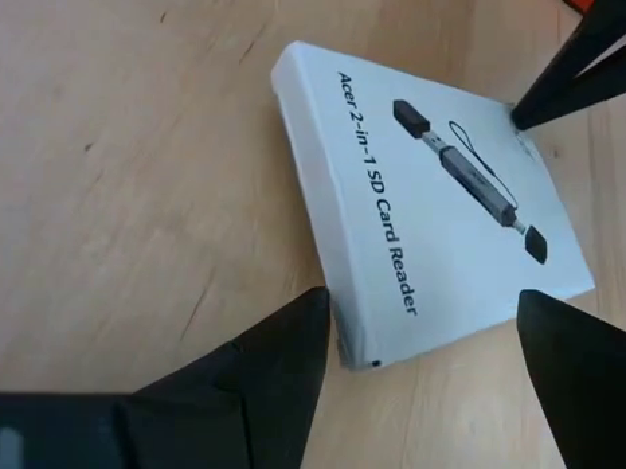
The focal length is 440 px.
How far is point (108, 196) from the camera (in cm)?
10.3
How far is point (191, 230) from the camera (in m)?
0.112
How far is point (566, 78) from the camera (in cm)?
16.9
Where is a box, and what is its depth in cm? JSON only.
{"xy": [441, 226], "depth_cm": 13.1}
